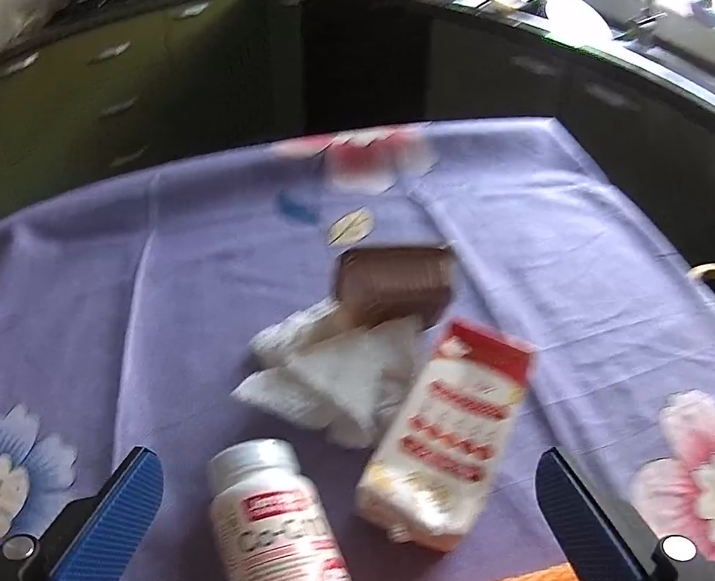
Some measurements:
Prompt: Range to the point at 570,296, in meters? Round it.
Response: about 0.31 m

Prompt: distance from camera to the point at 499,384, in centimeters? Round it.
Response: about 22 cm

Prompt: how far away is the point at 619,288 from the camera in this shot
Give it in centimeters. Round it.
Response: about 33 cm

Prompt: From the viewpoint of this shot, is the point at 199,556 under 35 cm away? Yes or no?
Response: yes

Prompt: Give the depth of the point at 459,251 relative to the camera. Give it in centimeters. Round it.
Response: about 34 cm

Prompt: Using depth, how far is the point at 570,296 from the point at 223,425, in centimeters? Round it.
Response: about 26 cm

